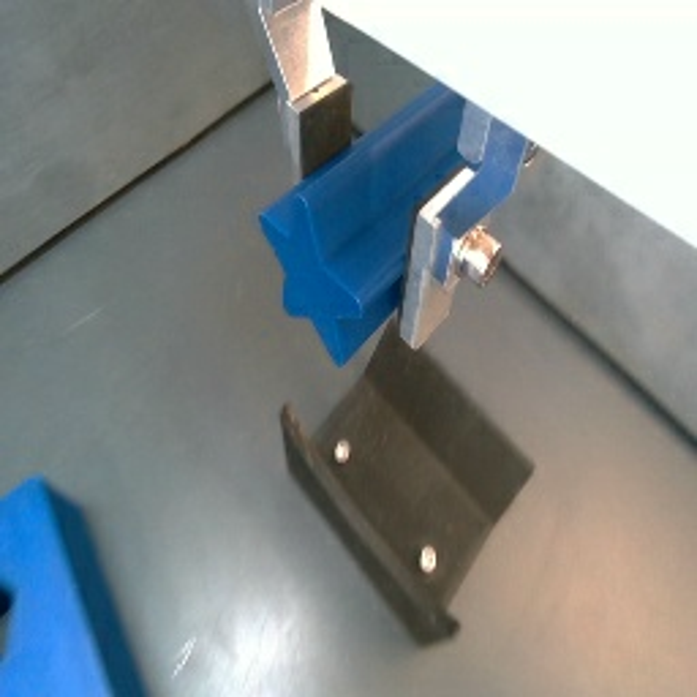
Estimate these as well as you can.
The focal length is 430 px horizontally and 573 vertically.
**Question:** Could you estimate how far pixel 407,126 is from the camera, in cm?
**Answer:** 14 cm.

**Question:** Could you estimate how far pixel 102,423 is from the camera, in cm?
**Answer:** 30 cm.

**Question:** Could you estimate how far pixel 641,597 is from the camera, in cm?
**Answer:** 27 cm.

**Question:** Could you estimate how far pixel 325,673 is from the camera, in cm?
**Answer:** 25 cm.

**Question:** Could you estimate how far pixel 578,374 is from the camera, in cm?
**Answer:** 34 cm.

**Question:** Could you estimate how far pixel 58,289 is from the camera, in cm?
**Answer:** 35 cm.

